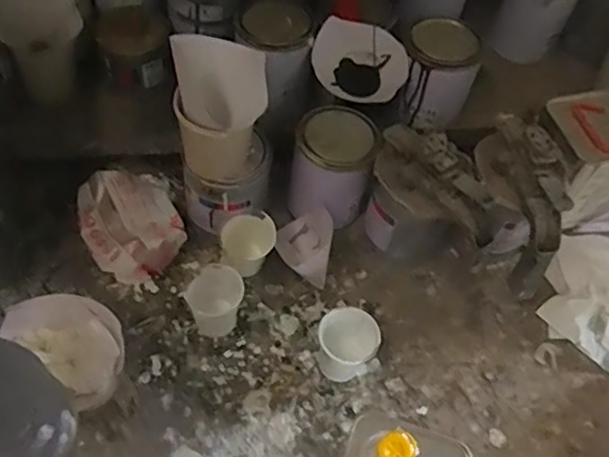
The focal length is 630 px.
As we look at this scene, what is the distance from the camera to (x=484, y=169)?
2.639 ft

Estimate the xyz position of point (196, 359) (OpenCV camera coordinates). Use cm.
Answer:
(-13.3, 15.9, 75.9)

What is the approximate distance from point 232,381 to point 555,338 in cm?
41.5

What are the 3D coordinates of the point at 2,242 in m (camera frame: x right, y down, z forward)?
(-0.357, 0.017, 0.736)

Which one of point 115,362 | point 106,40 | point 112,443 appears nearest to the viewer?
point 115,362

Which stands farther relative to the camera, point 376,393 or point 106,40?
point 106,40

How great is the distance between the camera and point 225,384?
74.0 cm

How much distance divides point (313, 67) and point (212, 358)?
0.394m

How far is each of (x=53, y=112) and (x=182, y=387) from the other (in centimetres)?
41.4

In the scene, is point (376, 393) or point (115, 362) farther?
point (376, 393)

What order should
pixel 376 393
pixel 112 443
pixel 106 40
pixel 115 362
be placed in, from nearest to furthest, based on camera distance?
pixel 115 362
pixel 112 443
pixel 376 393
pixel 106 40

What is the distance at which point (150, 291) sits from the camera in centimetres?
79.8

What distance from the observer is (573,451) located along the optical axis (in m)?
0.740

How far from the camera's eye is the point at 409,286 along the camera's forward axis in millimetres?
835

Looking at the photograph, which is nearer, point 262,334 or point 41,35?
point 262,334

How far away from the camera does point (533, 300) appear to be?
84.2cm

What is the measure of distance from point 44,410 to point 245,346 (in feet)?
1.315

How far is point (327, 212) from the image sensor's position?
82.2 centimetres

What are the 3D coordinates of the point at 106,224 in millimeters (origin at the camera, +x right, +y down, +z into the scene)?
(-258, -4, 816)

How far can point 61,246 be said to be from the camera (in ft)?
2.634

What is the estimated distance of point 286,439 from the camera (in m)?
0.711

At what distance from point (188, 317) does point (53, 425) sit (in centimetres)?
40.4

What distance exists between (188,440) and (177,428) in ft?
0.060
